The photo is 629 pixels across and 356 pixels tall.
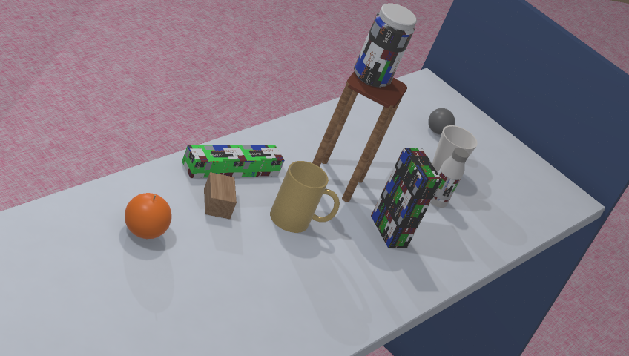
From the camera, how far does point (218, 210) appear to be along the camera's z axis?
7.013 ft

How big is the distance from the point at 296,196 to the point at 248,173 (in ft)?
0.522

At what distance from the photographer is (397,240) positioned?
7.341 ft

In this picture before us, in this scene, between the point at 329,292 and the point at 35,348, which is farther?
the point at 329,292

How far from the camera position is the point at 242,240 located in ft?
6.956

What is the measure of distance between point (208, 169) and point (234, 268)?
0.233m

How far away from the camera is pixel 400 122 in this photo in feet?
8.531

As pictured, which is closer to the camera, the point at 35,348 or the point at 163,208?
the point at 35,348

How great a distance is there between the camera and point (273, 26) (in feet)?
13.868

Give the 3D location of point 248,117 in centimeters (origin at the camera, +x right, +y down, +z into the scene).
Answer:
(-20.1, -18.5, 374.4)

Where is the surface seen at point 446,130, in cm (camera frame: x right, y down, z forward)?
(26.9, -9.7, 248.5)

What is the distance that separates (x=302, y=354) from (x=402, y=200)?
39.1cm

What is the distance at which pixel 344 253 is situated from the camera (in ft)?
7.182

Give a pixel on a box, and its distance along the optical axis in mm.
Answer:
(233, 160), 2223 mm

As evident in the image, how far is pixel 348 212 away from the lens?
2288 millimetres

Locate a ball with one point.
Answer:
(440, 120)

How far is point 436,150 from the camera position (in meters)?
2.488

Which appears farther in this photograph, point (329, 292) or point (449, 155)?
point (449, 155)

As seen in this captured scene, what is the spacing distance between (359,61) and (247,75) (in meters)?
1.756
